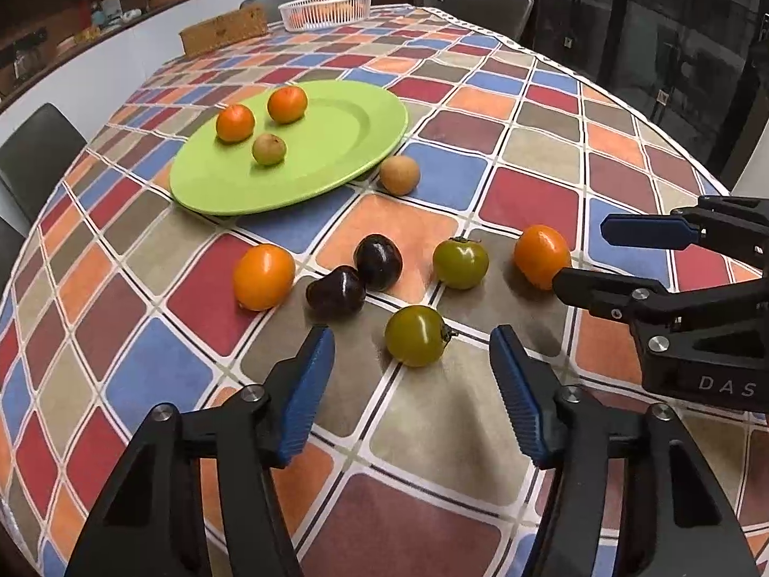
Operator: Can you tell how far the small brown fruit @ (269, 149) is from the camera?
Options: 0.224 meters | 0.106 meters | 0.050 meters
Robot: 0.224 meters
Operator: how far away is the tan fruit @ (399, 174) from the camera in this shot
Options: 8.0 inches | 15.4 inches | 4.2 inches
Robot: 8.0 inches
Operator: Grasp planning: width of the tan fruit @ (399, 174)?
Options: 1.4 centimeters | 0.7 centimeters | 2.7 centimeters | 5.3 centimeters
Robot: 2.7 centimeters
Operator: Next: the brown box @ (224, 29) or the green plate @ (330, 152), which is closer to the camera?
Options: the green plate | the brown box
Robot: the green plate
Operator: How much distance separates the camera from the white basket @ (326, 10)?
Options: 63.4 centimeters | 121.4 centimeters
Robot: 63.4 centimeters
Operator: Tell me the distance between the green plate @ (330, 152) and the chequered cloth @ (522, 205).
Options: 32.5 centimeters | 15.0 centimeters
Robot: 15.0 centimeters
